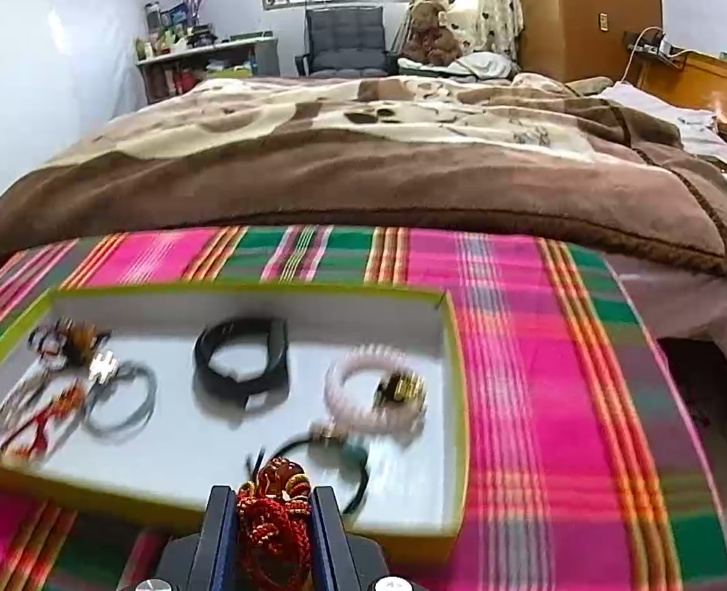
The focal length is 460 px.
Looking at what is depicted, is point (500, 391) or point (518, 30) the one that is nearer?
point (500, 391)

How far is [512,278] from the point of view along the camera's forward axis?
34.4cm

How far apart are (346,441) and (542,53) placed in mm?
2530

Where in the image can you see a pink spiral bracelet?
(373, 385)

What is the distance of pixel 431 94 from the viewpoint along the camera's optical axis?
1.320m

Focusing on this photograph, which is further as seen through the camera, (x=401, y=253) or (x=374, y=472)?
(x=401, y=253)

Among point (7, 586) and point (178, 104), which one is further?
point (178, 104)

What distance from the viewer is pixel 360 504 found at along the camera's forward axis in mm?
183

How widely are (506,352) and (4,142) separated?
1.933 metres

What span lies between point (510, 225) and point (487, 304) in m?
0.395

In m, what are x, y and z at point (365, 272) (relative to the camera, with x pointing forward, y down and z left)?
(0.345, -0.017, -0.001)

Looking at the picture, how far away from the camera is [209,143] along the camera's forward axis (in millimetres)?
860

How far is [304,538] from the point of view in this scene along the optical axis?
105 mm

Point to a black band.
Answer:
(244, 354)

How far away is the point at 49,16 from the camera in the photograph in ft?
4.875

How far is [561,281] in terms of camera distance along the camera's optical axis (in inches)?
13.47

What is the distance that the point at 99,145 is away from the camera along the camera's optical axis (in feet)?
2.854

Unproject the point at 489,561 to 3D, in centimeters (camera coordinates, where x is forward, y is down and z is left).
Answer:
(16.2, 10.4, -5.7)

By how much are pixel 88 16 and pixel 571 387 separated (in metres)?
2.612
